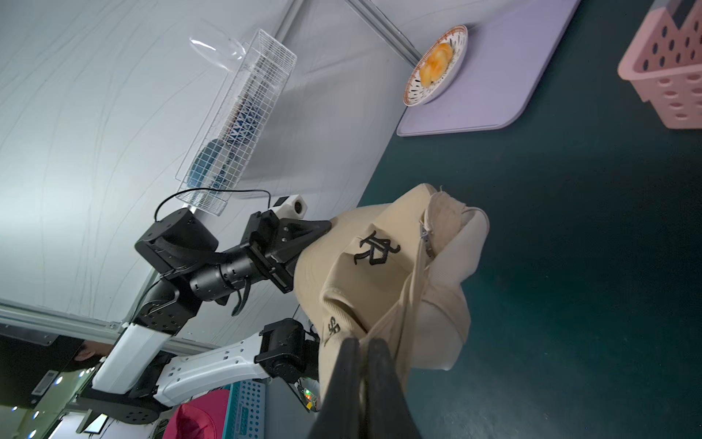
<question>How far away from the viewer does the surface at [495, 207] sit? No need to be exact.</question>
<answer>Around 14 inches</answer>
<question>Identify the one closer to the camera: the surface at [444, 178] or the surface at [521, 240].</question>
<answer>The surface at [521, 240]</answer>
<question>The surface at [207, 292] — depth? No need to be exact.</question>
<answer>Around 13 inches</answer>
